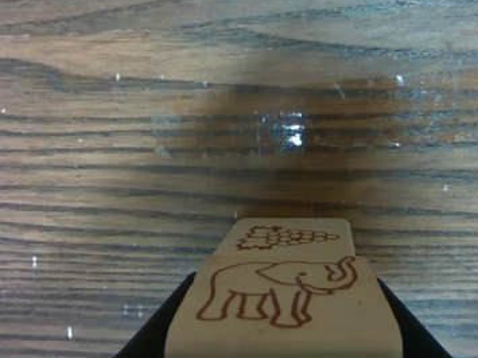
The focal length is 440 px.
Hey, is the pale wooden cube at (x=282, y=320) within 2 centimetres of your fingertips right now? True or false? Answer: false
